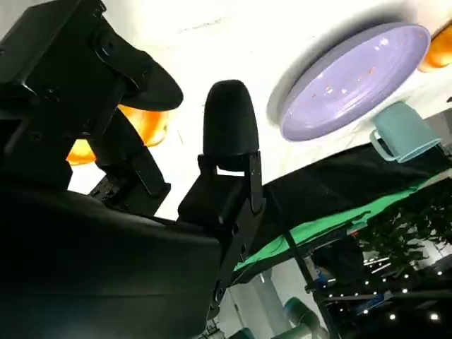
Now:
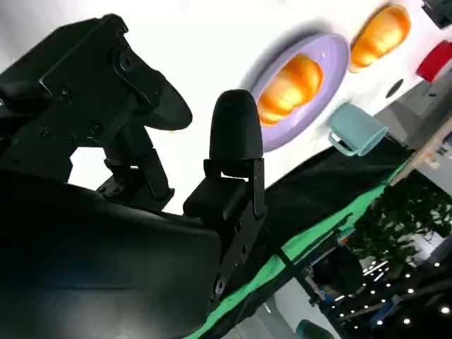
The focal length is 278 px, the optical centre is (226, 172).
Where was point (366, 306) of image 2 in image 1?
[356, 294]
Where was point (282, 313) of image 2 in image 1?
[274, 285]
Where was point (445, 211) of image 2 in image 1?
out of view
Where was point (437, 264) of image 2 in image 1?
[440, 273]
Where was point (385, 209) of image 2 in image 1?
[403, 209]
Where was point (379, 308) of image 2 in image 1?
[369, 299]
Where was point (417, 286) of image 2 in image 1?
[412, 288]
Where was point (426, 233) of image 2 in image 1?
[439, 242]
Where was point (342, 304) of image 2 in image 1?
[333, 286]
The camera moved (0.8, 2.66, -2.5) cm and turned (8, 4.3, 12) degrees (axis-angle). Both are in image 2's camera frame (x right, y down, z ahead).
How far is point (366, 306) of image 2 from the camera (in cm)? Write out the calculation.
Same point in image 1: (356, 294)
Lens distortion: small
With the camera's turn undone = (356, 294) rotated by (-8, -4.3, -12) degrees = (366, 308)
Shift in y = 308 - 306 = 2 px, too small to triangulate
Estimated depth ≈ 546.0 cm
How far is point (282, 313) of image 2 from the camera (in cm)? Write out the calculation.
Same point in image 1: (274, 285)
Lens distortion: small
With the camera's turn undone = (274, 285) rotated by (-8, -4.3, -12) degrees = (283, 320)
Shift in y = 320 - 313 = 7 px, too small to triangulate
Estimated depth ≈ 167.7 cm
